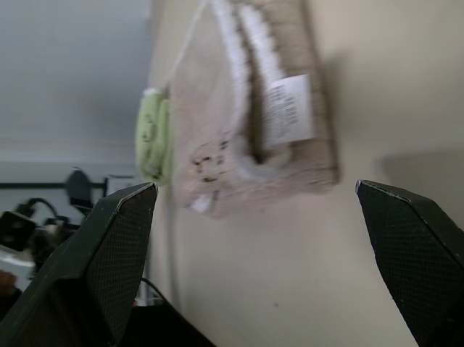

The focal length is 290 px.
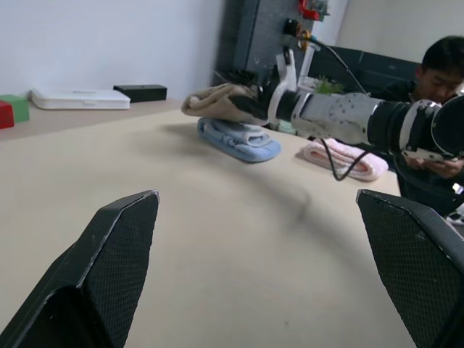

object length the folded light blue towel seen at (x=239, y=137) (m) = 0.178
